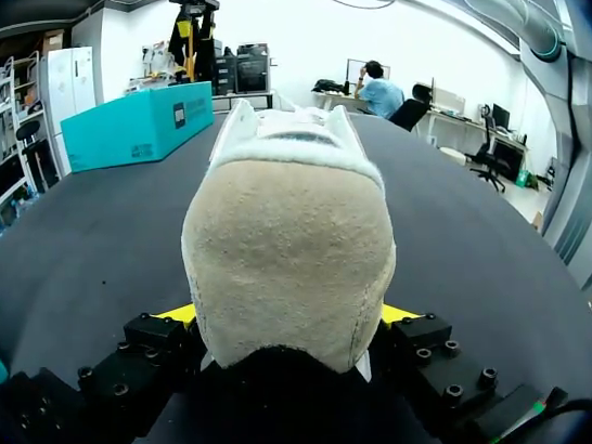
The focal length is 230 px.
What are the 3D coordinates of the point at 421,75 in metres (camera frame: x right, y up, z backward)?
(1.866, 2.138, -2.484)

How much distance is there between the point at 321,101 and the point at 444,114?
176.1 centimetres

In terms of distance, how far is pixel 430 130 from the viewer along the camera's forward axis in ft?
8.567

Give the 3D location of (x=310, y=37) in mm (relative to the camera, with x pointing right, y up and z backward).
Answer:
(209, 2351, -2219)

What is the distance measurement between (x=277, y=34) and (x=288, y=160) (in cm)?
316.1

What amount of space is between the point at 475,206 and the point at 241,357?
14.29 inches

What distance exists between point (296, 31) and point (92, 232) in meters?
3.133

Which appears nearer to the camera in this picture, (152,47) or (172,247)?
(172,247)

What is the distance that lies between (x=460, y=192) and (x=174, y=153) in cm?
53.3

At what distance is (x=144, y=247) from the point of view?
0.180 metres

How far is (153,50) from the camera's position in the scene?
2.099 m

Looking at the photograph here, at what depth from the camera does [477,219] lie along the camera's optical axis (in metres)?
0.239

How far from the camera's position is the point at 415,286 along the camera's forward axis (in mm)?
156

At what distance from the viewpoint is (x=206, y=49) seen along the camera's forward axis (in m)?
1.685

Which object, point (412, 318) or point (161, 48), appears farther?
point (161, 48)

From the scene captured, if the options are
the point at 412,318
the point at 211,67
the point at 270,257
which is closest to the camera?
the point at 270,257

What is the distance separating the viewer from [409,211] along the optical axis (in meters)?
0.245

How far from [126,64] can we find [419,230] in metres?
3.889

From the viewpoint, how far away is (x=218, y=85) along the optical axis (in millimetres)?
2231

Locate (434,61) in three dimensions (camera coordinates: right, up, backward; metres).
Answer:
(2.109, 2.392, -2.330)

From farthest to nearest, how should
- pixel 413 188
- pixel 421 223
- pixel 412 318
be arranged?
pixel 413 188 > pixel 421 223 > pixel 412 318

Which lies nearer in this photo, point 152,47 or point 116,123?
point 116,123

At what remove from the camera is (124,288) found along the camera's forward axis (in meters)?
0.139
